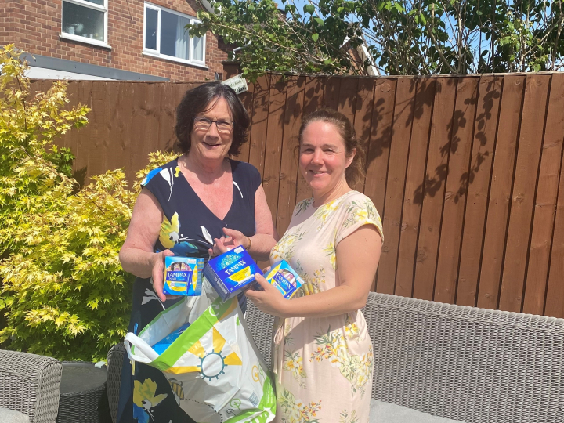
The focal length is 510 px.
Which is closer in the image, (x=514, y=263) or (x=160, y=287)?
(x=160, y=287)

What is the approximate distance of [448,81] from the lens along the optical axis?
11.0 ft

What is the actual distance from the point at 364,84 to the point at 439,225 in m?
1.11

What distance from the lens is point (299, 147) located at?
189cm

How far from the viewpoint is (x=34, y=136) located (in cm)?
464

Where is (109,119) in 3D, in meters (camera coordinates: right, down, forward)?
(-1.67, -0.89, 4.94)

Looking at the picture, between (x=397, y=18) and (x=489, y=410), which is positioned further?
(x=397, y=18)

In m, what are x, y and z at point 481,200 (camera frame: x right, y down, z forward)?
(1.26, -0.07, 3.28)

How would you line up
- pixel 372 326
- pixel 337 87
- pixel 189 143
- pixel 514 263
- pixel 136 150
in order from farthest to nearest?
pixel 136 150 > pixel 337 87 > pixel 514 263 > pixel 372 326 > pixel 189 143

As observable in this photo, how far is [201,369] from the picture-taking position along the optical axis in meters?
1.49

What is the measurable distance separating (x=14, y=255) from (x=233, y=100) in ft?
8.67

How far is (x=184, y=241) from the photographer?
198 cm

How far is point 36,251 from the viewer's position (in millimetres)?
3738

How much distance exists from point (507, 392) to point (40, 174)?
3.94 m

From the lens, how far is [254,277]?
149cm

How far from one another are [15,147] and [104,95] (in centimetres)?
96

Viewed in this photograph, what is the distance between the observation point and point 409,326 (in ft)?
8.37

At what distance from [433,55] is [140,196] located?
279 centimetres

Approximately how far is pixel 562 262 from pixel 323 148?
2055 millimetres

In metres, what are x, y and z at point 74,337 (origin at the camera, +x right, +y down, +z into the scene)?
(-1.40, 0.85, 3.42)

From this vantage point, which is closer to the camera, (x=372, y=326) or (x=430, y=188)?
(x=372, y=326)

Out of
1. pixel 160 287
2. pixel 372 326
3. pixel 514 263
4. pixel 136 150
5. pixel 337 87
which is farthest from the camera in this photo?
pixel 136 150

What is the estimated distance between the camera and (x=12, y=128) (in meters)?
4.38
